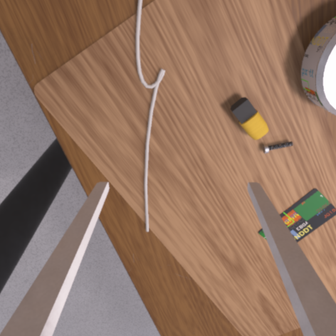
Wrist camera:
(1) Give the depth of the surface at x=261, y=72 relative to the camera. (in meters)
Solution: 0.246 meters
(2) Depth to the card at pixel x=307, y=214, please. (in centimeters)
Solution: 32.5 centimeters
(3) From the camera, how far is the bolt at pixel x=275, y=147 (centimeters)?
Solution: 27.4 centimeters
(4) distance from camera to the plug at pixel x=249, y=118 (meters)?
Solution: 0.250 meters
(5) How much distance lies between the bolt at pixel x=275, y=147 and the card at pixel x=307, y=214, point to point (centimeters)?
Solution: 10.9 centimeters
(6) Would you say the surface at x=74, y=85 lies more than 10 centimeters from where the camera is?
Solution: yes
